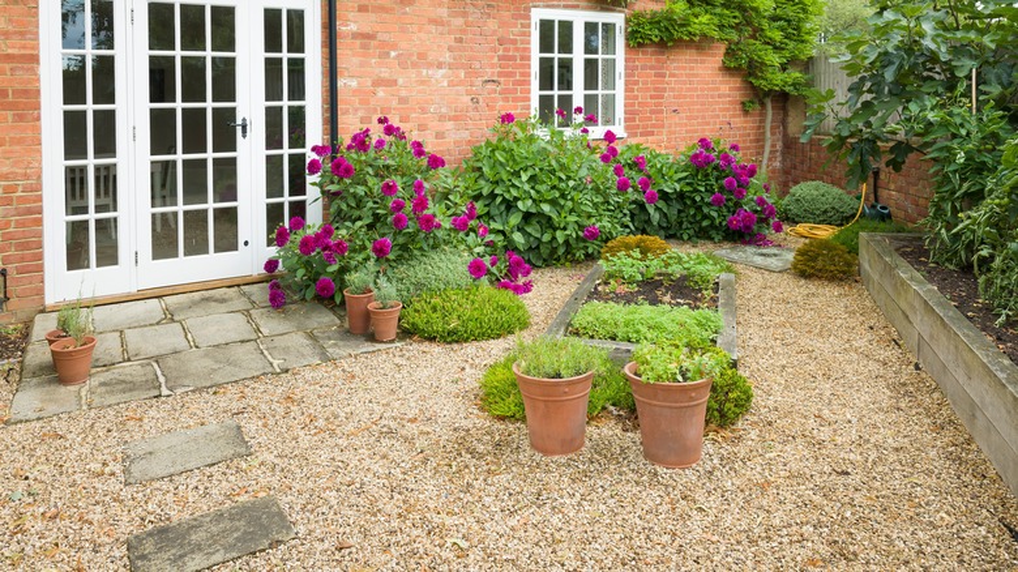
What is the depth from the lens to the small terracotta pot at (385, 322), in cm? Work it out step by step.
Edge pixels: (390, 301), (390, 342)
Physical span across the line of sight ≈ 26.2 cm
Span in pixels = 342 - 301 = 41 px
Focal length ≈ 860 px
Distance = focal length × physical span / span in pixels = 860 × 26.2 / 41 = 549.6 cm
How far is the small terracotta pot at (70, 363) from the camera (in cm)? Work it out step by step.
Edge pixels: (71, 336), (71, 385)
Physical span across the line of sight ≈ 26.4 cm
Span in pixels = 385 - 336 = 49 px
Distance = focal length × physical span / span in pixels = 860 × 26.4 / 49 = 463.3 cm
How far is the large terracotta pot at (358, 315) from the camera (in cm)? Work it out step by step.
Edge pixels: (358, 293), (358, 335)
Physical span across the line of sight ≈ 27.6 cm
Span in pixels = 335 - 293 = 42 px
Distance = focal length × physical span / span in pixels = 860 × 27.6 / 42 = 565.1 cm
